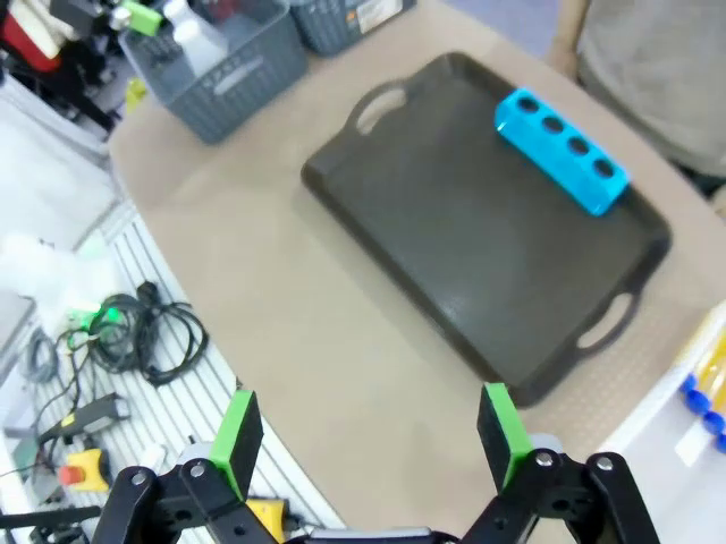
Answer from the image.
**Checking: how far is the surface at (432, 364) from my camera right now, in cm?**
43.5 centimeters

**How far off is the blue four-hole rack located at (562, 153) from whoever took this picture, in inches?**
16.0 inches

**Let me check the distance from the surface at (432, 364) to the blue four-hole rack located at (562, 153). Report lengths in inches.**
10.8 inches

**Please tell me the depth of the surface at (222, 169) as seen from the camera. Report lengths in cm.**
57.1 centimeters

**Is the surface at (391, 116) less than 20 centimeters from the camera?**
no

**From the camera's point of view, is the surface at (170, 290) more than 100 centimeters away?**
no

